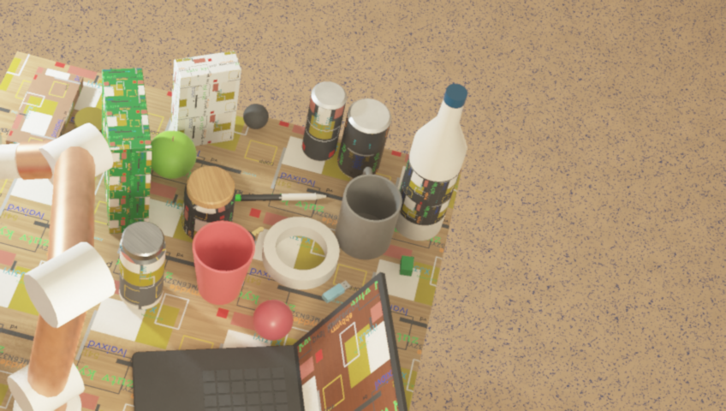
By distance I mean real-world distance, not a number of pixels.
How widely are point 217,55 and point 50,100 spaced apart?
0.934ft

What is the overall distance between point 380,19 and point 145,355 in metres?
1.871

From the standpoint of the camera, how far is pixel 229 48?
349.0 centimetres

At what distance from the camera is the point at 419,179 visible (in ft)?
6.547

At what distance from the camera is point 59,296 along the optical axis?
57.48 inches

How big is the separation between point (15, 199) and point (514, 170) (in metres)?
1.609

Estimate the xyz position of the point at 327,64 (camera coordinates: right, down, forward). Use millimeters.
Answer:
(-88, -350, 3507)

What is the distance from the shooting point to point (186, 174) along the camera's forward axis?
2.091 metres

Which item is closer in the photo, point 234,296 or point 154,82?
point 234,296

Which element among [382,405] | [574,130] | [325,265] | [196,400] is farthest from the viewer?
[574,130]

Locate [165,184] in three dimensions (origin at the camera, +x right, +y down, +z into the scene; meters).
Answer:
(-0.294, -0.031, 2.100)

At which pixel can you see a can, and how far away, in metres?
(364, 137), 2.071 metres

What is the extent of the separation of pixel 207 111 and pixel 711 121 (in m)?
1.870

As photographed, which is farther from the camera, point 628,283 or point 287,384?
point 628,283

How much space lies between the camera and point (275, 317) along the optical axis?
6.335 feet

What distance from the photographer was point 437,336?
309.4cm

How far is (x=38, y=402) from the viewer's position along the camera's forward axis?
5.715 feet

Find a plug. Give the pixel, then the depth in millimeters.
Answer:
[336, 291], 2022 millimeters

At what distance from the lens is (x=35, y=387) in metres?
1.729
